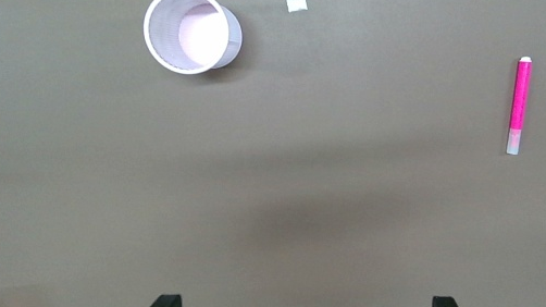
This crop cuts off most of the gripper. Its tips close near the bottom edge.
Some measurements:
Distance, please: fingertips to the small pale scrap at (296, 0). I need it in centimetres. 44.0 centimetres.
